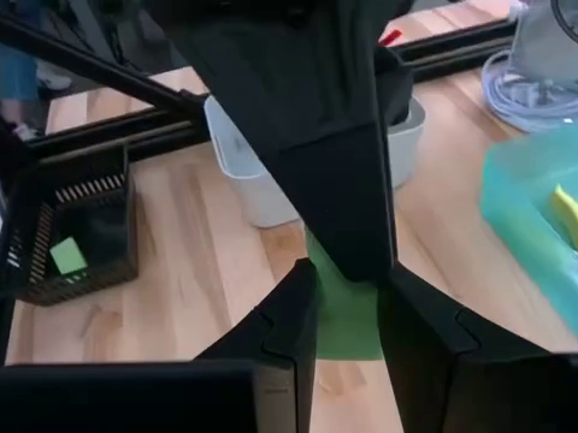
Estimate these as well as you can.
How far does the spot at pixel 225,171 sit from the spot at pixel 477,160?
A: 46.1 cm B: 27.3 cm C: 78.1 cm
Answer: B
Give me the depth of the spot at pixel 100,78.
A: 291.5 cm B: 150.7 cm C: 77.9 cm D: 40.3 cm
Answer: D
Can you tell how far the spot at pixel 225,171 is from the camera?
A: 33.5 cm B: 19.7 cm
Answer: A
The spot at pixel 16,179 — depth?
A: 62.6 cm B: 27.1 cm C: 41.2 cm
Answer: C
